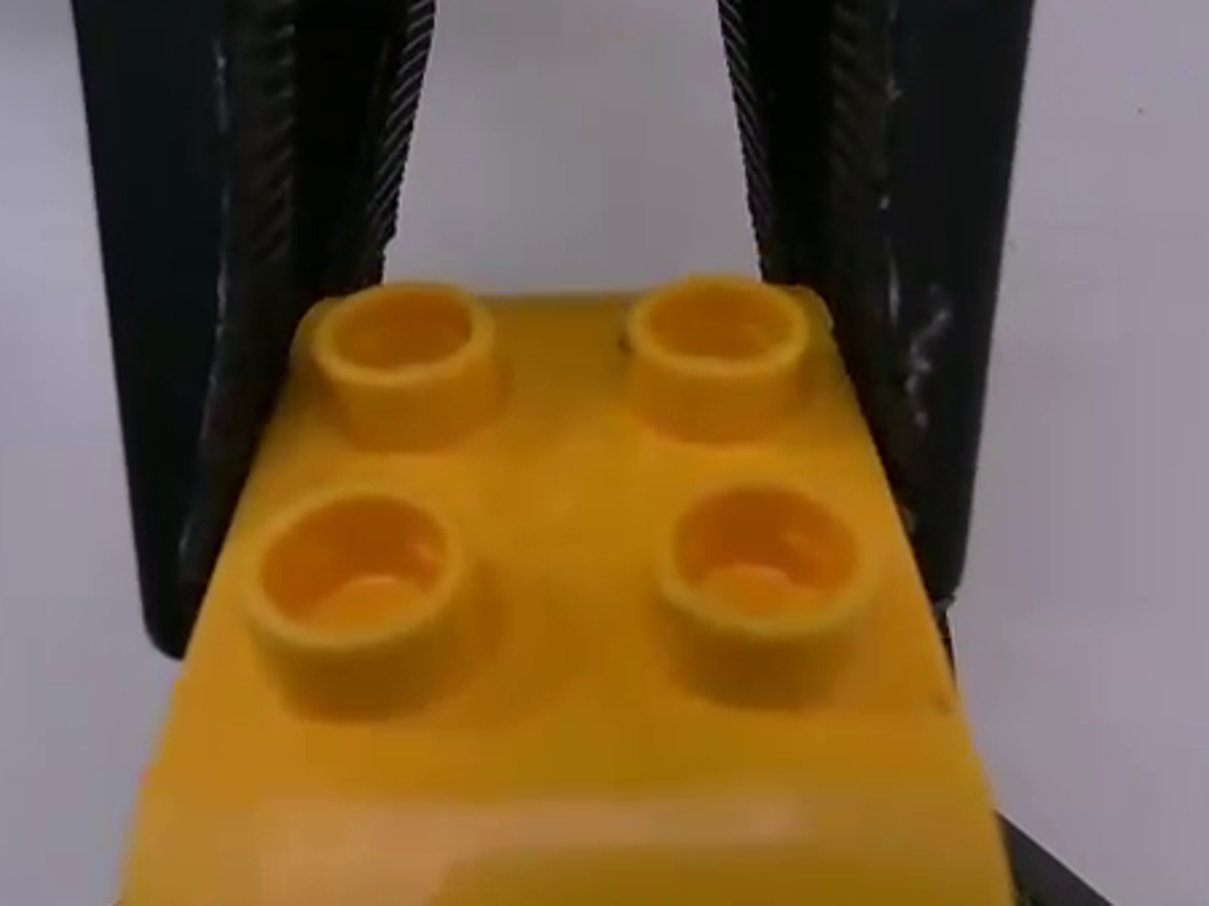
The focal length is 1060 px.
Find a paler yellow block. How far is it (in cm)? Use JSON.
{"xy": [564, 789], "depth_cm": 4.5}
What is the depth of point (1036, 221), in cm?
18.1
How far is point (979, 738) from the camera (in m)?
0.112
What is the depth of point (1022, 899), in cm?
7.2
